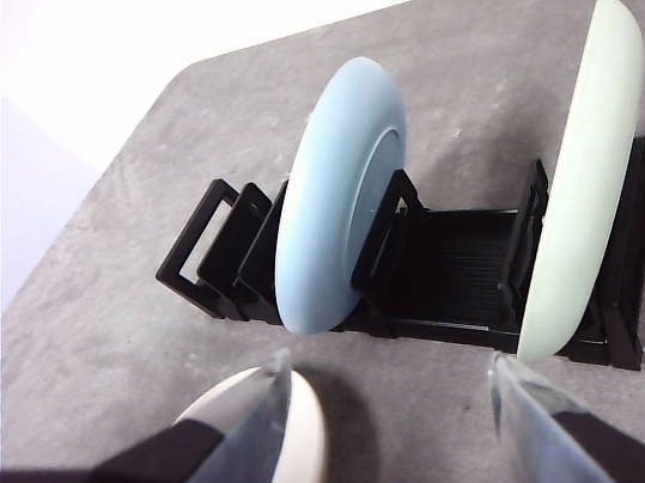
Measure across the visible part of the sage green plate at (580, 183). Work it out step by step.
Physical size ≈ 16.2 cm
Edges: (544, 356), (629, 11)
Apparent size = √((629 - 544)² + (356 - 11)²) = 355 px
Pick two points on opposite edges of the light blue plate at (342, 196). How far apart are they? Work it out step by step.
Physical size ≈ 18.1 cm
Edges: (294, 331), (380, 66)
Apparent size = √((380 - 294)² + (331 - 66)²) = 279 px
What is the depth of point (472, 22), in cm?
63.1
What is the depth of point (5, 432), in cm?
61.3
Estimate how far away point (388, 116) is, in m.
0.357
